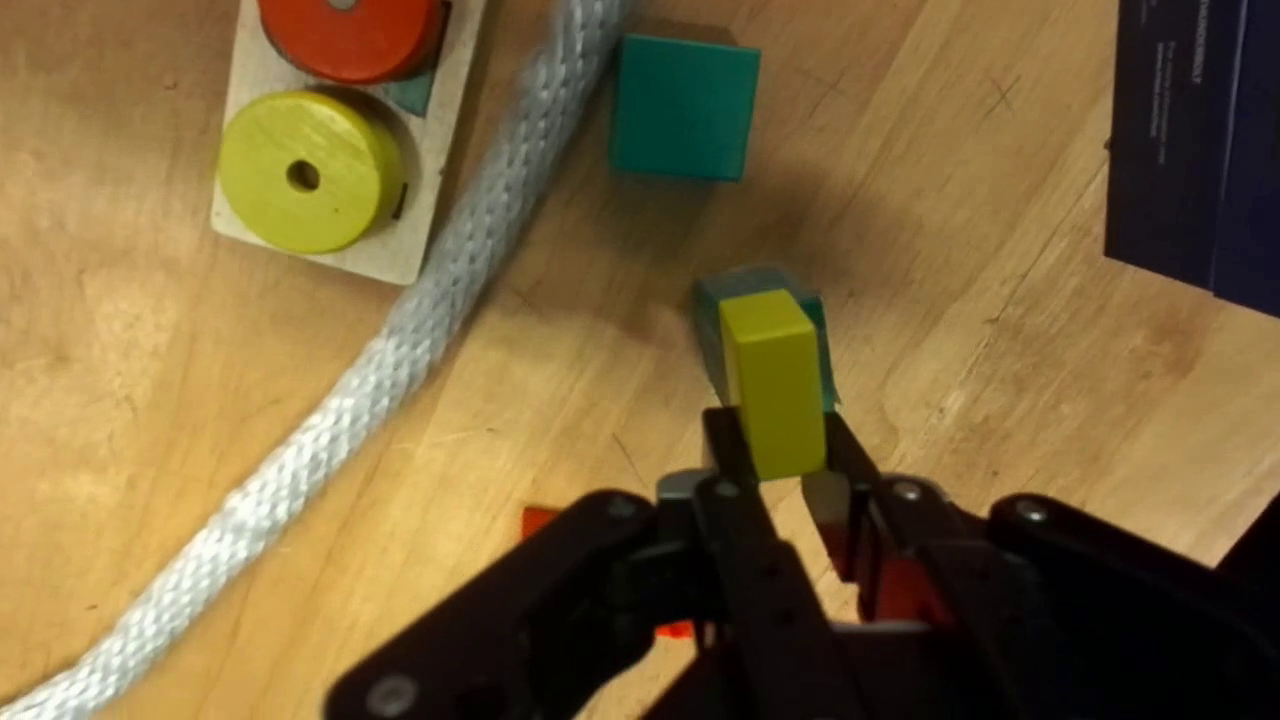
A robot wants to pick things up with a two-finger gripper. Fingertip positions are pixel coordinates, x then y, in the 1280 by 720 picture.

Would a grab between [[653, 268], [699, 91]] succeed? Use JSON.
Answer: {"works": false, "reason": "finger_hits_object"}

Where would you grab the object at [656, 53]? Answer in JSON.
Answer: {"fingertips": [[568, 94], [775, 120]]}

